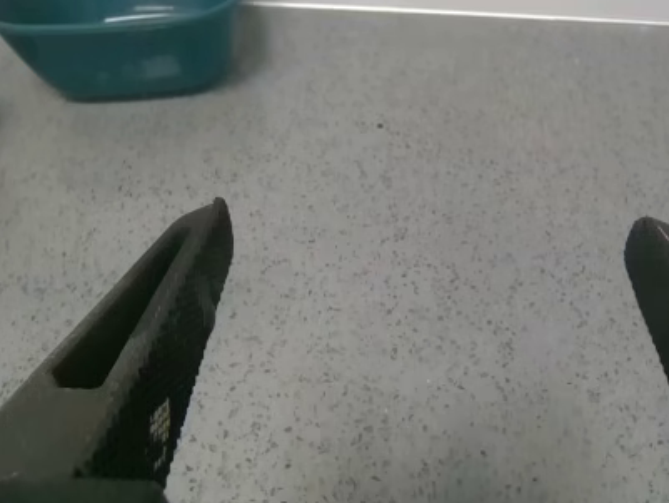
**Question:** Q: distance between point <556, 40> and point <92, 184> (cm)?
**Answer:** 46.9cm

**Question:** Q: distance between point <271, 79> and point <484, 191> (cm)?
**Answer:** 23.7cm

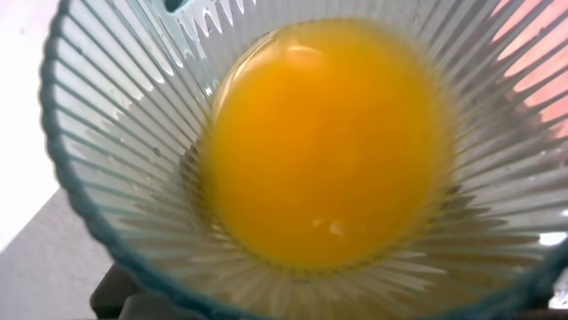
**Question:** Q: distance between point <36, 297> and point <47, 225> (cm)?
**Answer:** 9.8cm

**Question:** Q: distance between point <87, 282> and point <29, 280> (cm)?
**Answer:** 14.6cm

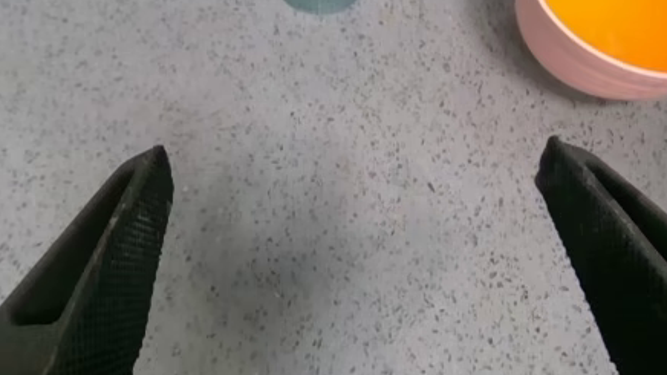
**Question:** Q: distance between point <467, 354> and point <78, 242> (cm)?
**Answer:** 24.3cm

**Question:** Q: distance between point <187, 238> and point <210, 208> (cm)?
**Answer:** 2.2cm

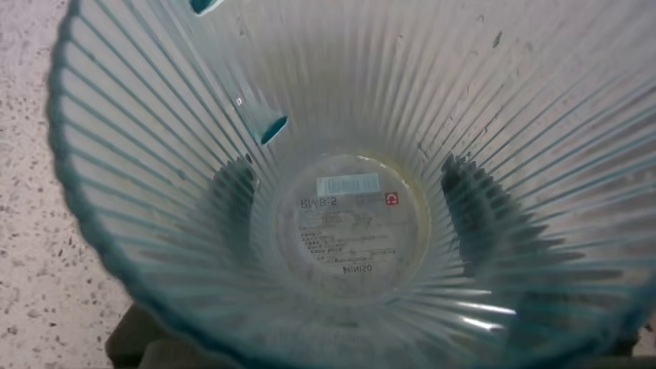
**Question:** Q: distance between point <35, 64> and point <81, 304> (cm)?
**Answer:** 15.7cm

**Question:** Q: distance between point <123, 309> and point <37, 334> (cm)?
**Answer:** 4.6cm

